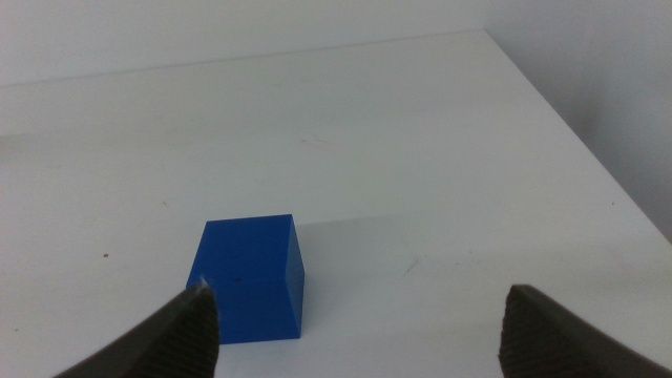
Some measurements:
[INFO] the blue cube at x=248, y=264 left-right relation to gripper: left
